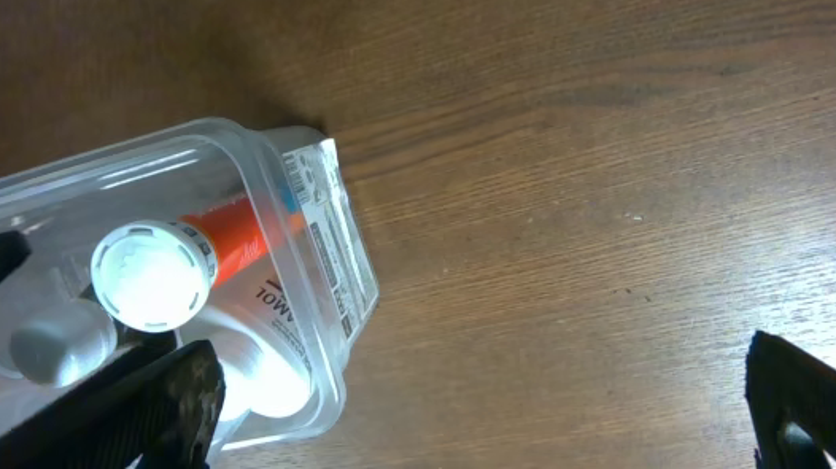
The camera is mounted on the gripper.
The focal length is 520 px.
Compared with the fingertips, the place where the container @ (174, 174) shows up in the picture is higher.
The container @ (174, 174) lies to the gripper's left.
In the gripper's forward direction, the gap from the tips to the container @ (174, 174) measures 20.2 centimetres.
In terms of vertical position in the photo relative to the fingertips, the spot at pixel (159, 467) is further down.
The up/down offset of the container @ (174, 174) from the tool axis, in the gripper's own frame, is 5.0 centimetres down.
